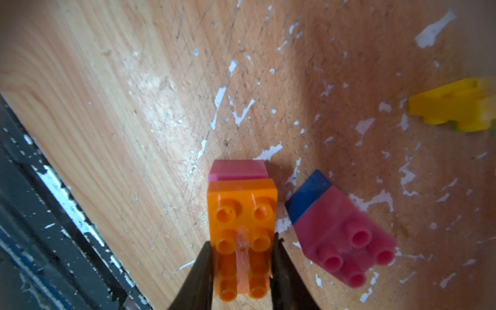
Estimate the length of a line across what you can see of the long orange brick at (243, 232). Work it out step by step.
True size ≈ 5.6 cm
Endpoints: (241, 180), (247, 293)
Apparent size = √((247 - 241)² + (293 - 180)²) = 113 px
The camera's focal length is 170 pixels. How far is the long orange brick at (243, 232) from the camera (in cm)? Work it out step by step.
Distance from the camera = focal length · true size / apparent size = 170 · 5.6 / 113 = 8.4 cm
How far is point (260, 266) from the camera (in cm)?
8.6
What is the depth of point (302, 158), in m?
0.108
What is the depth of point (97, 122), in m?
0.100
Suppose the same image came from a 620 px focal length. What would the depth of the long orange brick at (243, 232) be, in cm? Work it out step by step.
Distance from the camera = focal length · true size / apparent size = 620 · 5.6 / 113 = 30.7 cm
